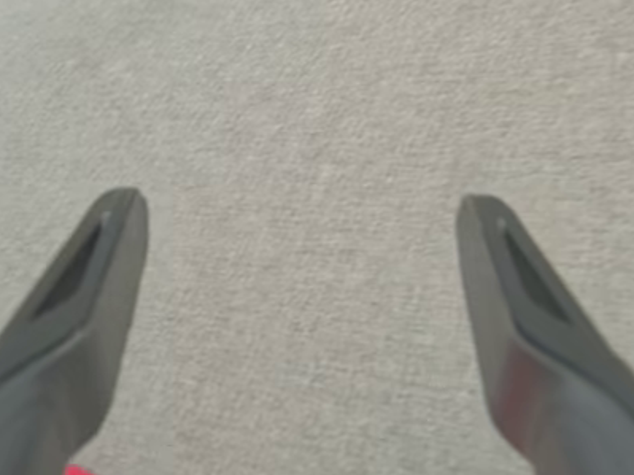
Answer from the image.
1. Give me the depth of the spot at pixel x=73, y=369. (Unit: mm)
82 mm.
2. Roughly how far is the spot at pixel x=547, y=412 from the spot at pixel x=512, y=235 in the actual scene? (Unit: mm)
23 mm.
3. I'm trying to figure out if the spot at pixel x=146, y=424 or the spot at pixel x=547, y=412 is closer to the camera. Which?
The spot at pixel x=547, y=412.
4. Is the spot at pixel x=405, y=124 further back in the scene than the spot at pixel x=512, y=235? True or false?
True.
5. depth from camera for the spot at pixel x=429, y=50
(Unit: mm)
271 mm.
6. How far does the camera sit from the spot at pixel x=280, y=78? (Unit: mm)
298 mm.
